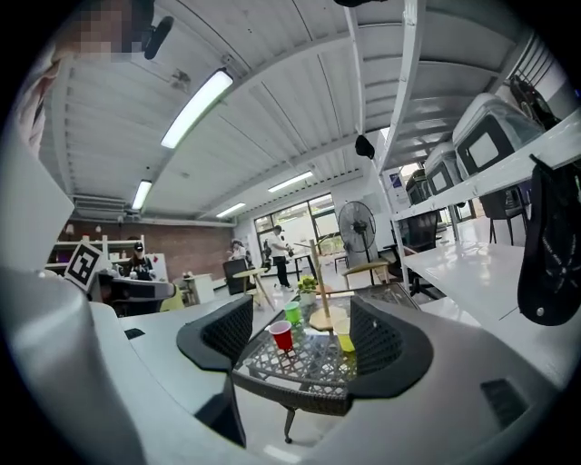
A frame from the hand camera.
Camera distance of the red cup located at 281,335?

Around 0.36 m.

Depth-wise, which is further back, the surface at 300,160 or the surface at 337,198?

The surface at 337,198 lies farther out.

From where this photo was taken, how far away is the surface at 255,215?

It's roughly 5.39 m from the lens.

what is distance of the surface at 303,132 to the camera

2.15 m from the camera.

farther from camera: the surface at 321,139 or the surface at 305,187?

The surface at 305,187 is more distant.

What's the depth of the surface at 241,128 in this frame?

I'd say 1.75 m.

